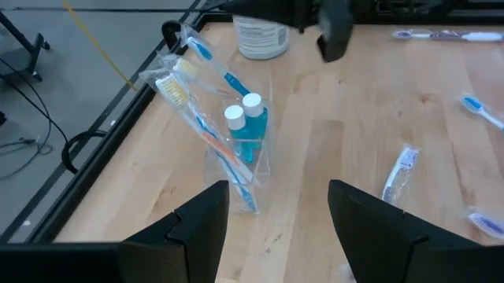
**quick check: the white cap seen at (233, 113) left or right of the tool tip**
From what I can see, left.

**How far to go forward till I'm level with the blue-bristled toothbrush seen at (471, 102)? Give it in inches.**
Roughly 10.5 in ahead of the tips.

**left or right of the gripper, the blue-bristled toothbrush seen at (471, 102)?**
right

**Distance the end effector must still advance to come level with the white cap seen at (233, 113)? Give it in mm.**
It's 194 mm.

